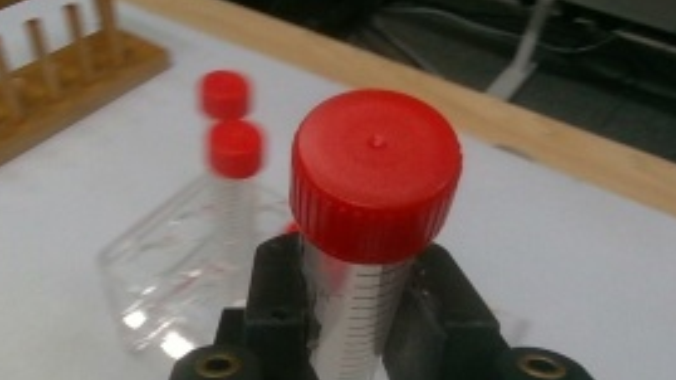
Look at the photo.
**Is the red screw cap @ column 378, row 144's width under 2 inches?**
yes

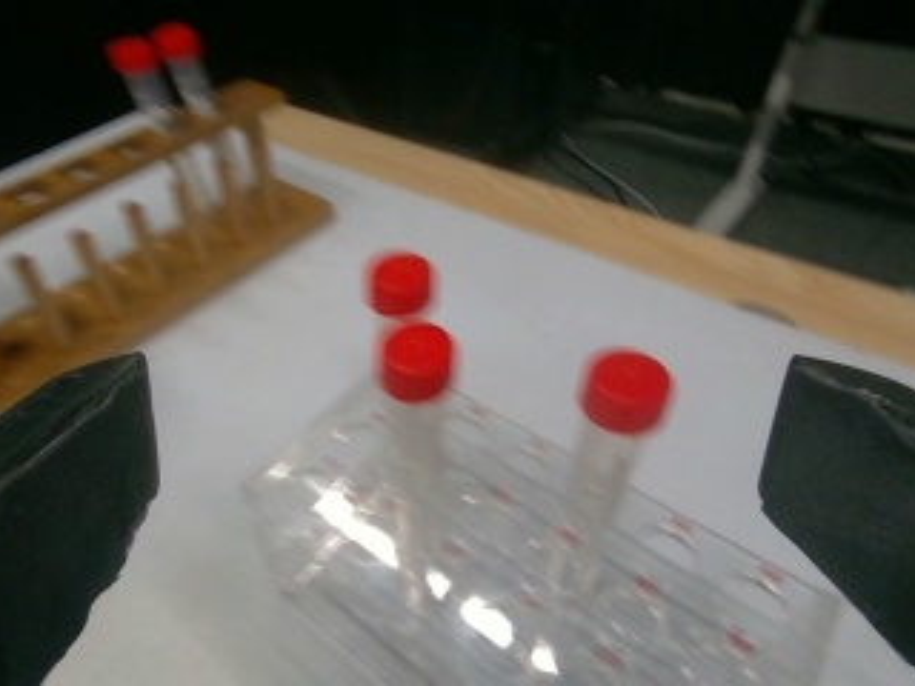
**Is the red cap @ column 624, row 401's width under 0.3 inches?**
no

